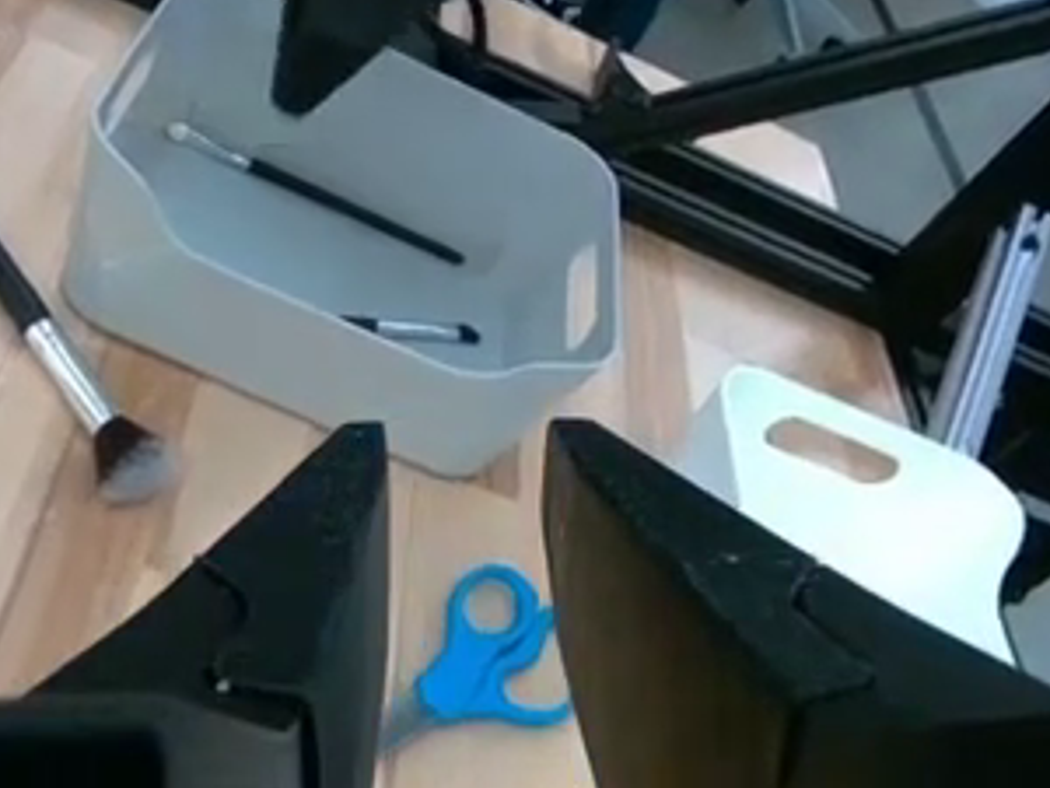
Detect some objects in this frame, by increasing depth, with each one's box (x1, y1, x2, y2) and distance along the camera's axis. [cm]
blue scissors: [382, 564, 570, 749], 36.7 cm
white plastic bin: [676, 368, 1026, 662], 43.7 cm

